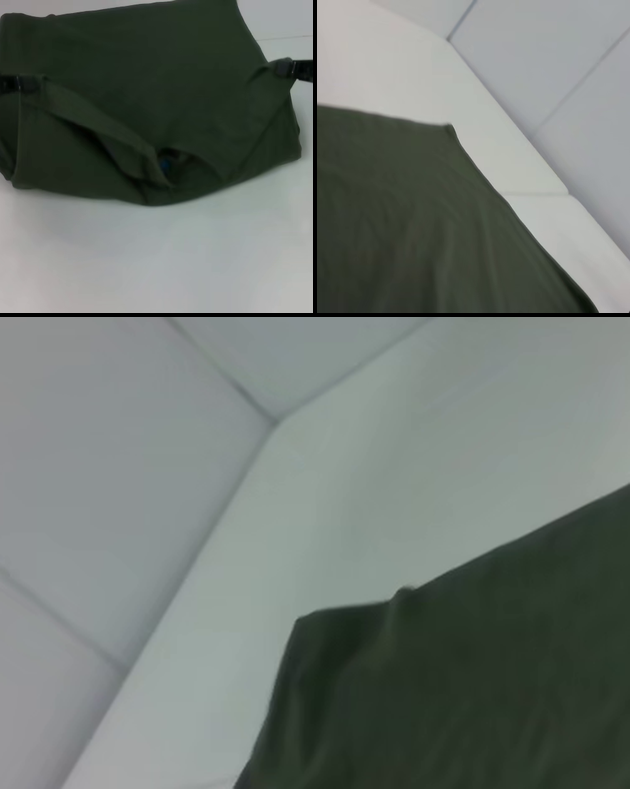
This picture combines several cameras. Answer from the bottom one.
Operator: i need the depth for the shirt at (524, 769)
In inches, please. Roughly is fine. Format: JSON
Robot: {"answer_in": 19}
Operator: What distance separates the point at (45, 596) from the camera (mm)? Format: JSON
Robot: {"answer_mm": 1061}
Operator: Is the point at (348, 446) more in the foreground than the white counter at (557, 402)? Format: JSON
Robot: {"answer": false}
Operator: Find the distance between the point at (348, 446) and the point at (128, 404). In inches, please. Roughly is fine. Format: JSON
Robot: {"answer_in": 12}
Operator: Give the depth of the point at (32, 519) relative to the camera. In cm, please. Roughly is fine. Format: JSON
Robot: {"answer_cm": 108}
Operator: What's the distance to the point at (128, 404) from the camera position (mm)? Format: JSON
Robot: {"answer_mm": 1182}
